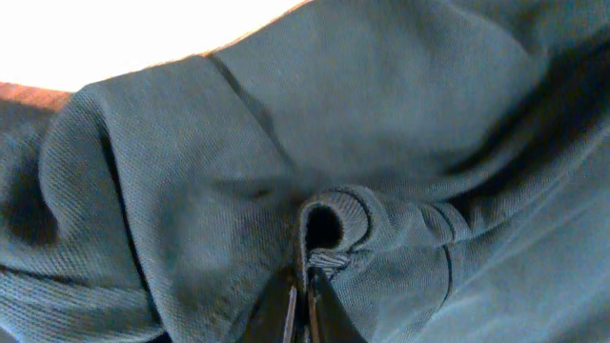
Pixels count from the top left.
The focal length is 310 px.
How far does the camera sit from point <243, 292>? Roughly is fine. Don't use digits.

Eleven centimetres.

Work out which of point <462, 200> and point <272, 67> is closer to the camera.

Point <272, 67>.

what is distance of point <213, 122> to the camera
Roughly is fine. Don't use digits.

Eleven centimetres.

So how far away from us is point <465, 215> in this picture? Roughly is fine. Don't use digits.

Fourteen centimetres.

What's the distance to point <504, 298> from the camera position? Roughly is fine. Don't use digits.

Eighteen centimetres.

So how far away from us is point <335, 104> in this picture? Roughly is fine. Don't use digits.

Twelve centimetres.

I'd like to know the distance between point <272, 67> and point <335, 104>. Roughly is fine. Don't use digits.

Three centimetres.

